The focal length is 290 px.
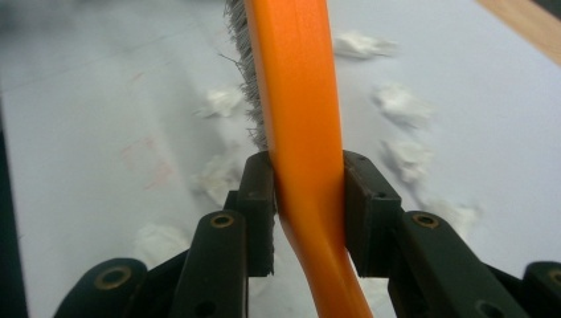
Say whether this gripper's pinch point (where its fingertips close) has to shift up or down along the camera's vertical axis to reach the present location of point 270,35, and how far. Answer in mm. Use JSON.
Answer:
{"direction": "up", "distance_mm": 41}

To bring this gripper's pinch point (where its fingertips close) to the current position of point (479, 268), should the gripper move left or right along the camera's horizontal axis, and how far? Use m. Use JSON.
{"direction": "right", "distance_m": 0.029}

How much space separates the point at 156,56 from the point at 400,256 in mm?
295

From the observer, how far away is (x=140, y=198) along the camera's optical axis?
222mm

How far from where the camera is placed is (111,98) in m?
0.264

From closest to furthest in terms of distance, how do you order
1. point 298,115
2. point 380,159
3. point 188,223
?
1. point 298,115
2. point 188,223
3. point 380,159

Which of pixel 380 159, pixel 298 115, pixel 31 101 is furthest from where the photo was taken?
pixel 31 101

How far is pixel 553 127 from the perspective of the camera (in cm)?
25.7

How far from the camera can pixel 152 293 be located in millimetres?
60

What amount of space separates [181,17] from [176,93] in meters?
0.105

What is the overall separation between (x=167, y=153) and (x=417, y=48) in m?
0.269

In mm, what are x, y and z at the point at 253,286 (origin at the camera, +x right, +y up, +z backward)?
(-18, -86, -193)

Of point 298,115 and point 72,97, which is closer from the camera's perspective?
point 298,115

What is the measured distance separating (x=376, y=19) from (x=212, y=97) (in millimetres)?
203

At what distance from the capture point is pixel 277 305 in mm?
190

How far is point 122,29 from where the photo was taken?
30.5 cm

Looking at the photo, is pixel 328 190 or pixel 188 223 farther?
pixel 188 223

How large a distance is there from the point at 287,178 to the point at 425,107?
0.226 m

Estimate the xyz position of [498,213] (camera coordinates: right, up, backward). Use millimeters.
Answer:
(169, -43, -221)

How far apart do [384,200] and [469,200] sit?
0.197m

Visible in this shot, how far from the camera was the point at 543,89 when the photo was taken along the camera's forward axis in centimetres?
27.7

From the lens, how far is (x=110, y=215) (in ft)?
0.708

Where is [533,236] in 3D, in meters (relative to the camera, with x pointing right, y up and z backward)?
(0.190, -0.058, -0.214)

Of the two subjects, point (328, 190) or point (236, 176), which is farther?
point (236, 176)

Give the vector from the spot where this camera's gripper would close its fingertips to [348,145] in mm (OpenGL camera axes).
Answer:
(50, 18, -133)

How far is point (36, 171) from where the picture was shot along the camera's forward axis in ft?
0.754

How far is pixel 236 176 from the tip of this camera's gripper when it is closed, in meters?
0.126
